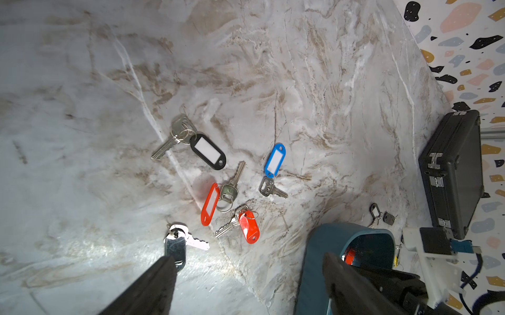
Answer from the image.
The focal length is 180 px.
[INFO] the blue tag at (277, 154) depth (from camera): 0.25 metres.
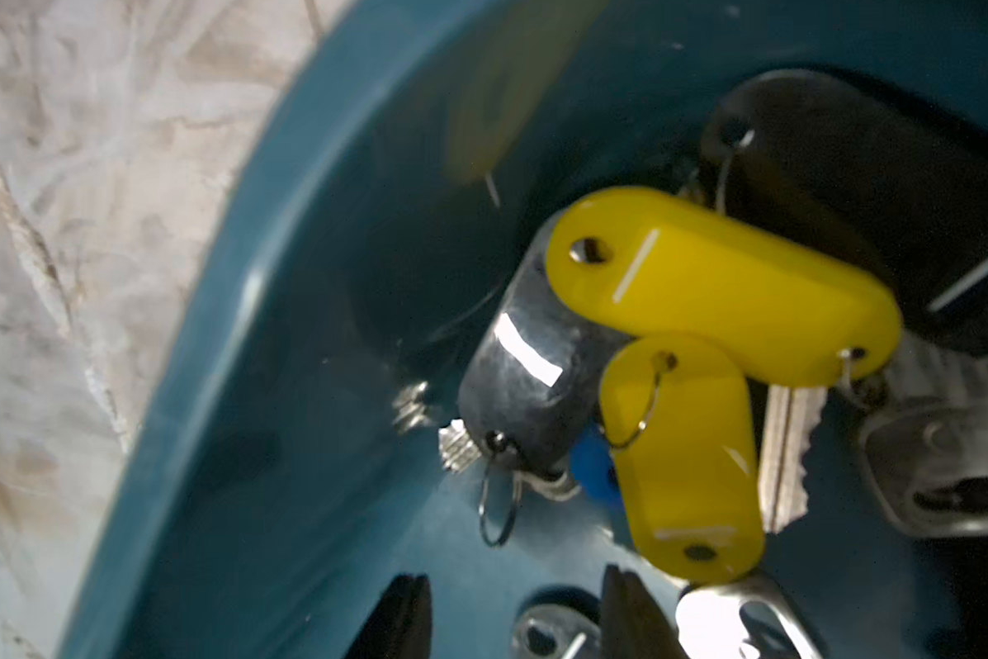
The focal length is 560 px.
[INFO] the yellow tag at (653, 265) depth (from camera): 0.07 metres.
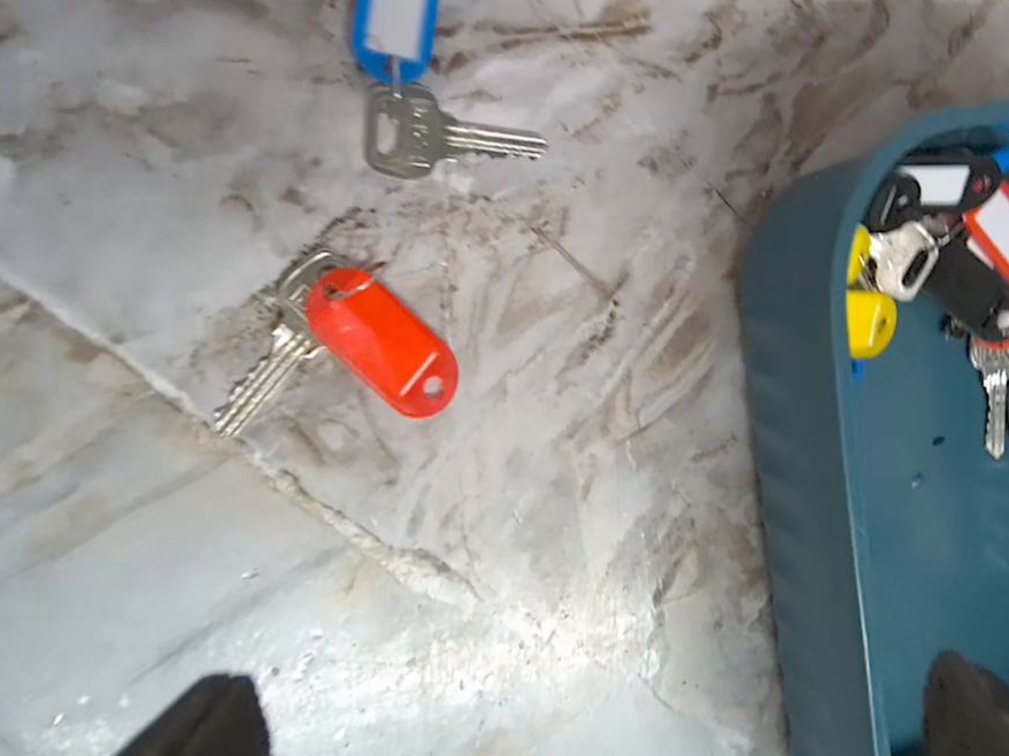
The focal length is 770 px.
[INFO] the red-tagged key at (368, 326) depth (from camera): 0.21 metres.
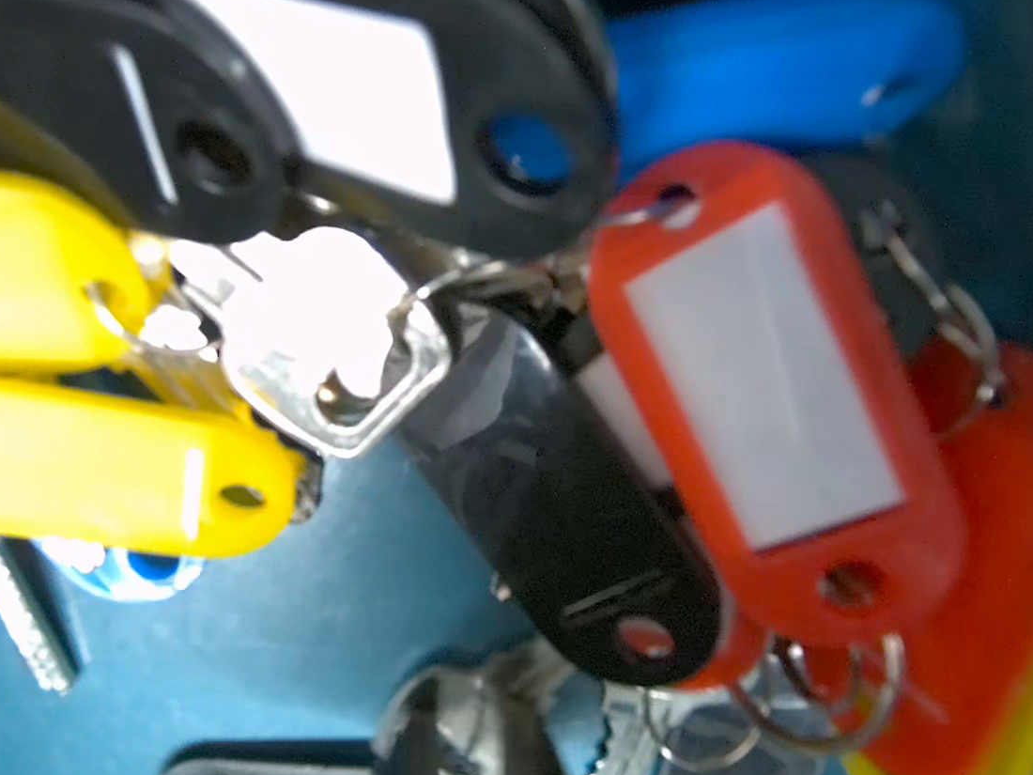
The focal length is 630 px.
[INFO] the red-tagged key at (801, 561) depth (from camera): 0.06 metres.
